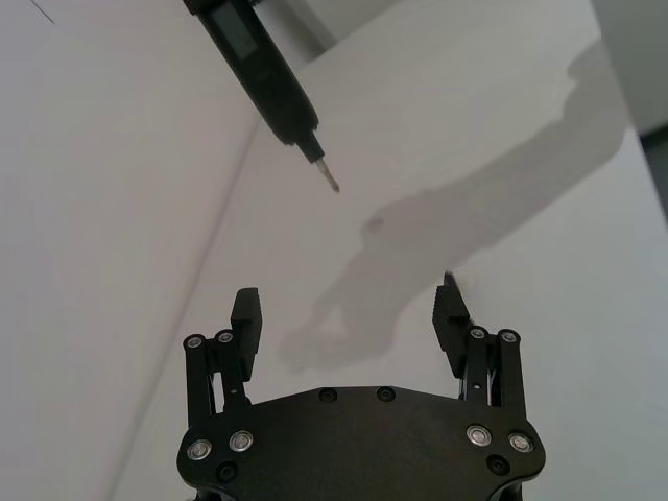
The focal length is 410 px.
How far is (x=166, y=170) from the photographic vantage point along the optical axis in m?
0.665

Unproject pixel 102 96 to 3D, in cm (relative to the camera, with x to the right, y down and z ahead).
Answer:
(-34.1, -23.1, 60.2)

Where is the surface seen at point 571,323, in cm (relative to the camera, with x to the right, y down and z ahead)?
(14.1, 4.2, 24.2)

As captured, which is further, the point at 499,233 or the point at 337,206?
the point at 337,206

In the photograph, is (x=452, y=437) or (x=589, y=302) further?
(x=589, y=302)

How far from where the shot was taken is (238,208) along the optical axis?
64.3cm

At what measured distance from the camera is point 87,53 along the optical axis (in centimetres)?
59.6

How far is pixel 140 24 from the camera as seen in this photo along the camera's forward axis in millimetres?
688

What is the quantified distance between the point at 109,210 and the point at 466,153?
482 mm

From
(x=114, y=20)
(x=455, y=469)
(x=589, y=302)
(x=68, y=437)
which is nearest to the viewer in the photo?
(x=455, y=469)

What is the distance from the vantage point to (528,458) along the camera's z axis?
0.097 m

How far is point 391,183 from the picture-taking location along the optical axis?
0.438m

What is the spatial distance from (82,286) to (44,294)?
4.6 centimetres

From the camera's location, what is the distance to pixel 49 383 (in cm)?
45.9

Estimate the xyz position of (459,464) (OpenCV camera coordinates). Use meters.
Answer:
(0.030, 0.050, 0.096)

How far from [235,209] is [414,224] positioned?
356 millimetres

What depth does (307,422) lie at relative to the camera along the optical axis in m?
0.108

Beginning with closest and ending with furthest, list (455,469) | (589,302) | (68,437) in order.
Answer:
1. (455,469)
2. (589,302)
3. (68,437)

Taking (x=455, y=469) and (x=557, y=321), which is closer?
(x=455, y=469)

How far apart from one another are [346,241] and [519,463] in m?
0.333

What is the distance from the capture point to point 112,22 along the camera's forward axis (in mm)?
642

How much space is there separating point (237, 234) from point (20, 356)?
287mm

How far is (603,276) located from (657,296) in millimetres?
29
